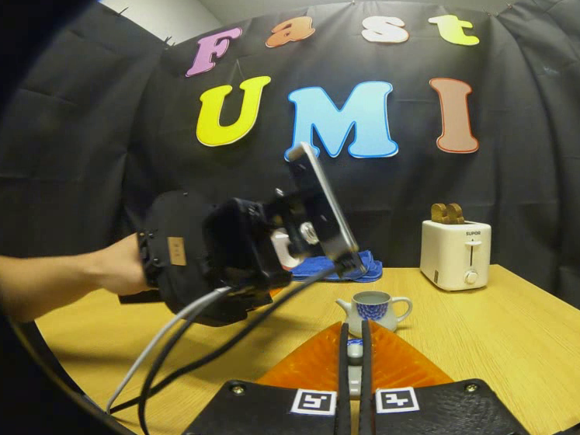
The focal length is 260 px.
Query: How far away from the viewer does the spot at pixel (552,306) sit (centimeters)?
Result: 23.2 centimeters
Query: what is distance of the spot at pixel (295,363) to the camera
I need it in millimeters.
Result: 96 millimeters
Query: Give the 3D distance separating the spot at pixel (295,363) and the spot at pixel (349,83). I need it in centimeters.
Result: 85.9 centimeters
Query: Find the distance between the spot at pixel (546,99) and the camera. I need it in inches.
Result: 15.1 inches
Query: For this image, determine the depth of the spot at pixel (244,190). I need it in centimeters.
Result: 81.9 centimeters
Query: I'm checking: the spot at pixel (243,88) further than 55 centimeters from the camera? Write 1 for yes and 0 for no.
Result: 1
